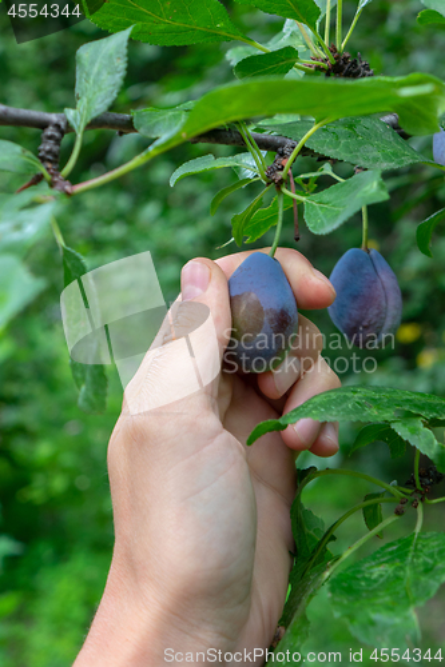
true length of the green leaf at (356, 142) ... 5.8 cm.
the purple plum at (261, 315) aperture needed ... 2.5 cm.
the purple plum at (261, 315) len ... 4.6 cm.
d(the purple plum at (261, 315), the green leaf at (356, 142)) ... 7.2 cm.
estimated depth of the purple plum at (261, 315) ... 29.5 cm.
